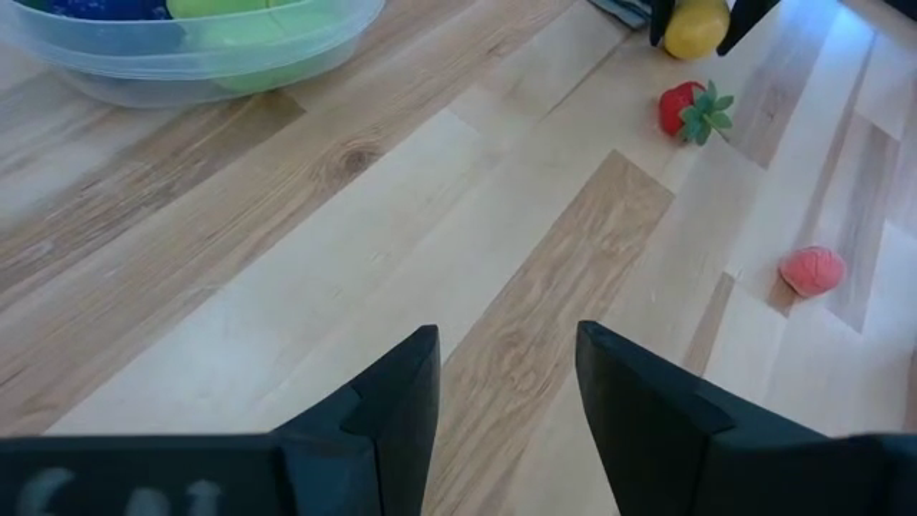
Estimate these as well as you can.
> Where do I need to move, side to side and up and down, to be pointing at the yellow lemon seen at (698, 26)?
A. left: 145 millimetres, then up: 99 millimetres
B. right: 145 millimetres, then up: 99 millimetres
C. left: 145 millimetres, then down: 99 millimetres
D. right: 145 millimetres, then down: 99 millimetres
B.
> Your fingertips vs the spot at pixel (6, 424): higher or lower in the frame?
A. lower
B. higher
B.
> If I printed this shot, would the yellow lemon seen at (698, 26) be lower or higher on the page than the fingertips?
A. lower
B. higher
B.
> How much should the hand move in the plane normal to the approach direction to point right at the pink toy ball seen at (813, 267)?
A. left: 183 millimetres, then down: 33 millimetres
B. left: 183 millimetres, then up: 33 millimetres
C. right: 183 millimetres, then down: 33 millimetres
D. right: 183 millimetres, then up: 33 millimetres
C.
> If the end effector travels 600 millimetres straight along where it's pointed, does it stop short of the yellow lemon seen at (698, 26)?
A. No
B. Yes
A.
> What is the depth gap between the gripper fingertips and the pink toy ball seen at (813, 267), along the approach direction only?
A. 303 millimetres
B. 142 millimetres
B.
